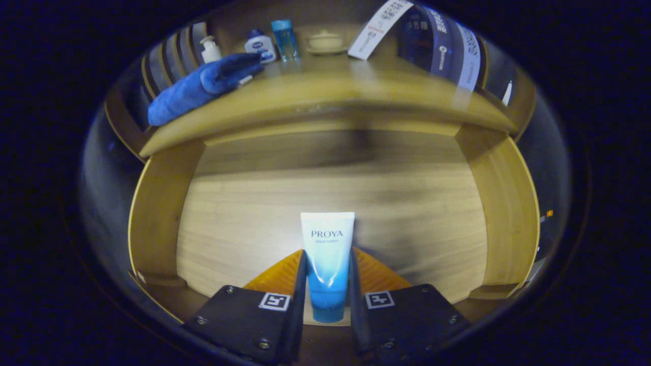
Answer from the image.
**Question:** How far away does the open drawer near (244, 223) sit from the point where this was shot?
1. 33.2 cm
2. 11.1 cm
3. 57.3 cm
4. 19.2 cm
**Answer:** 4

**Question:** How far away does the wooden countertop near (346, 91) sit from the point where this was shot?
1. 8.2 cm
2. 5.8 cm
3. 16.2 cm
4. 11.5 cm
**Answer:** 4

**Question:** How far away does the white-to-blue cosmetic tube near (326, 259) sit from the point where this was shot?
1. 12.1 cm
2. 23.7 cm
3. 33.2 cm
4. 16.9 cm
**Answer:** 1

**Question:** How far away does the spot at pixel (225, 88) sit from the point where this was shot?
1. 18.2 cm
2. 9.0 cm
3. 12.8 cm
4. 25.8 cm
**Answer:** 3

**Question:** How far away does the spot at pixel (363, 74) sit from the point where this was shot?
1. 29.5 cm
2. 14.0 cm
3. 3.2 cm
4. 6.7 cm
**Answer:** 2

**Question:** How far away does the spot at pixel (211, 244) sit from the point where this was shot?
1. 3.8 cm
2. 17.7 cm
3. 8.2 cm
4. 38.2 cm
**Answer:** 2

